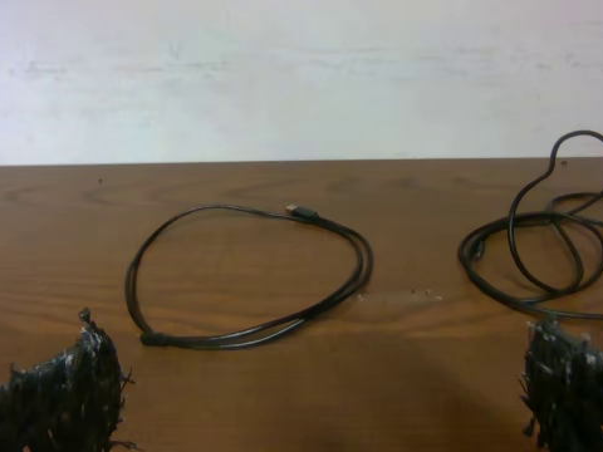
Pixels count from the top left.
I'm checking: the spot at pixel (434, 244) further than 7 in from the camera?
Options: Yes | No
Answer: Yes
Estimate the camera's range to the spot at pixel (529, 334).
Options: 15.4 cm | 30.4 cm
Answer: 30.4 cm
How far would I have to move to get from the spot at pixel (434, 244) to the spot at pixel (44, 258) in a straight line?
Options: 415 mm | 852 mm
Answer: 415 mm
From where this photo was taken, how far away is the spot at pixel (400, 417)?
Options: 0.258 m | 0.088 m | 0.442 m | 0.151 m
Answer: 0.258 m
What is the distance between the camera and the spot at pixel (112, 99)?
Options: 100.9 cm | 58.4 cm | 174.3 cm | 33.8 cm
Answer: 58.4 cm
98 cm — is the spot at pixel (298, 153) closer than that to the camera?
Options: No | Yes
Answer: Yes
